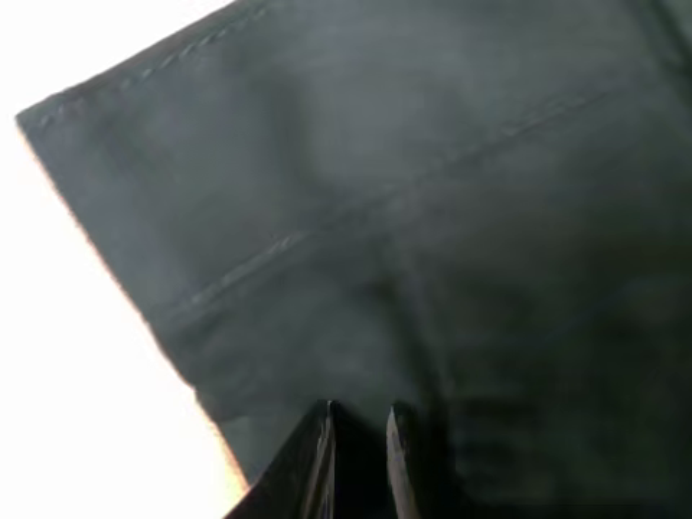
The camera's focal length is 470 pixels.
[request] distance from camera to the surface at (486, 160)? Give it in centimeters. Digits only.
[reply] 9.9
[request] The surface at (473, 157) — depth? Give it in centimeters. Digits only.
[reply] 9.9
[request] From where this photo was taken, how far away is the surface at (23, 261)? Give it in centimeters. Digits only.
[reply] 9.6
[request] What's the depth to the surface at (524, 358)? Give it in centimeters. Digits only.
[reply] 10.0
